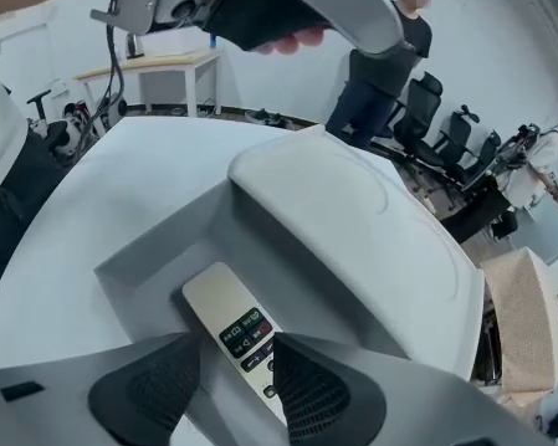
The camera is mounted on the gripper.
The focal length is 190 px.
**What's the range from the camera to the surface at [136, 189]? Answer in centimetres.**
19.7

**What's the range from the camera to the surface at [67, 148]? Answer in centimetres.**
111.8

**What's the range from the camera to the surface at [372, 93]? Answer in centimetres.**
120.3

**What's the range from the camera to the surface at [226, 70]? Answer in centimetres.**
173.7

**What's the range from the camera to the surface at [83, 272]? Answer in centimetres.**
12.1

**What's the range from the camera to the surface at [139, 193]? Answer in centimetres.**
19.5

